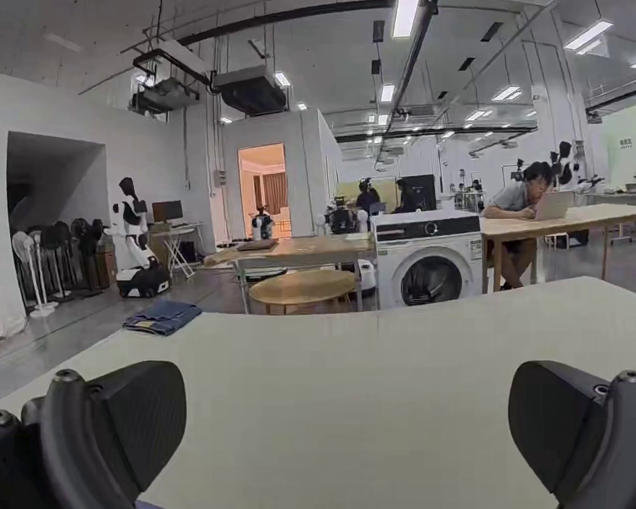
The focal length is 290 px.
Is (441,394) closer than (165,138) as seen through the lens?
Yes

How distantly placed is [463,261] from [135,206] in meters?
3.704

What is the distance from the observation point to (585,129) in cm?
421.1

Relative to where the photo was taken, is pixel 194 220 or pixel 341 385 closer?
pixel 341 385

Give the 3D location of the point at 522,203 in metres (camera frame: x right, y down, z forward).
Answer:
(1.542, -0.350, 1.838)

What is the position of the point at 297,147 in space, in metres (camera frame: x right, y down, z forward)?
(-0.475, -2.370, 6.246)

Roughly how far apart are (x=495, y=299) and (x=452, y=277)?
1.813 ft

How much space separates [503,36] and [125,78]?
9.556 m

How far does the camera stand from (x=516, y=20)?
4.363 metres

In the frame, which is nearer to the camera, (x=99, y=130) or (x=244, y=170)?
(x=99, y=130)

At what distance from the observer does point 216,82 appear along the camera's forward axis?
4.677 m

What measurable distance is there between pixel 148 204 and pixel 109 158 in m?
1.217

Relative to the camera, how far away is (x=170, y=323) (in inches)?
39.67

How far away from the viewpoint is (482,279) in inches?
57.50

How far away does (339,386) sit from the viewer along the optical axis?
2.116 feet

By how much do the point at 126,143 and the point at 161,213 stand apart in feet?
4.894

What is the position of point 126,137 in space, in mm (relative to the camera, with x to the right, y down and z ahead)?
(-3588, -2016, 4387)

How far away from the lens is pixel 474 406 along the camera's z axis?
481 millimetres

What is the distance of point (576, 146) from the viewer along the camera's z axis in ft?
14.242

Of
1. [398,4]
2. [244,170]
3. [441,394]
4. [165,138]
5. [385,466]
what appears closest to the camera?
[385,466]

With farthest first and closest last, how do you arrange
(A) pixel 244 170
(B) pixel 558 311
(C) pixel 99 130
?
(A) pixel 244 170 > (C) pixel 99 130 > (B) pixel 558 311

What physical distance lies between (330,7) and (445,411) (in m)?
4.516

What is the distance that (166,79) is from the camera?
14.349 feet
